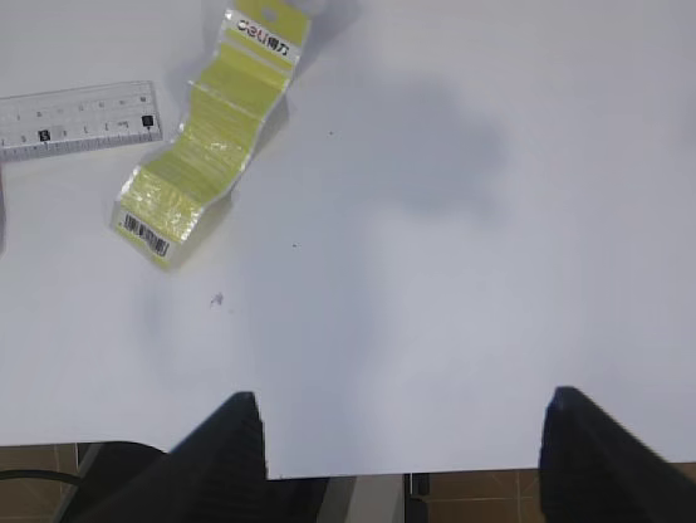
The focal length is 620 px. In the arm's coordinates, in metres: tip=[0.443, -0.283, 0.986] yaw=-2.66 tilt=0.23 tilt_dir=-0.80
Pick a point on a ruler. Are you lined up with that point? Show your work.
Ruler: pixel (77, 120)
Spot straight below the gripper: (417, 249)
Offset right in the image ≈ -0.170 m
Offset up in the image ≈ 0.063 m
Image right, in the arm's axes = (cos(yaw), sin(yaw)) = (cos(-2.66), sin(-2.66)) = (-0.886, -0.463)
Image up, in the arm's axes = (-sin(yaw), cos(yaw)) = (0.463, -0.886)
Move = offset right × image right + offset up × image up = -0.170 × (-0.886, -0.463) + 0.063 × (0.463, -0.886) = (0.180, 0.023) m
Target = tip + move = (0.443, -0.283) + (0.180, 0.023) = (0.623, -0.260) m
Length of the move = √(0.180² + 0.023²) = 0.181 m
Lined up (within 0.02 m)? 0.181 ≥ 0.02, so no
